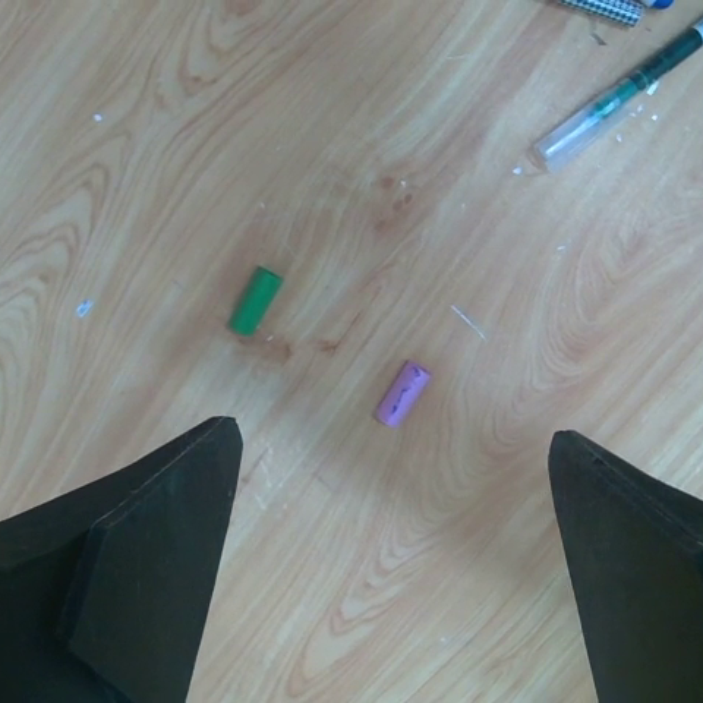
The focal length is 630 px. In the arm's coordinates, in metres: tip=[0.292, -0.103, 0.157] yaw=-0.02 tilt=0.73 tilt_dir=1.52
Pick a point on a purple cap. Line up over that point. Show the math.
Purple cap: pixel (402, 396)
Spot straight below the gripper: (386, 352)
Gap right in the image ≈ 0.007 m
Gap up in the image ≈ -0.019 m
Image right, in the arm's axes = (cos(yaw), sin(yaw)) = (cos(-0.02), sin(-0.02)) = (1.000, -0.020)
Image up, in the arm's axes = (-sin(yaw), cos(yaw)) = (0.020, 1.000)
Move = gap right * image right + gap up * image up = 0.007 * (1.000, -0.020) + (-0.019) * (0.020, 1.000) = (0.007, -0.019) m
Goal = tip + move = (0.292, -0.103) + (0.007, -0.019) = (0.299, -0.122) m
Distance to move = sqrt(0.007^2 + (-0.019)^2) = 0.02025 m
Lined up to begin with (within 0.02 m)? 0.02025 >= 0.02, so no
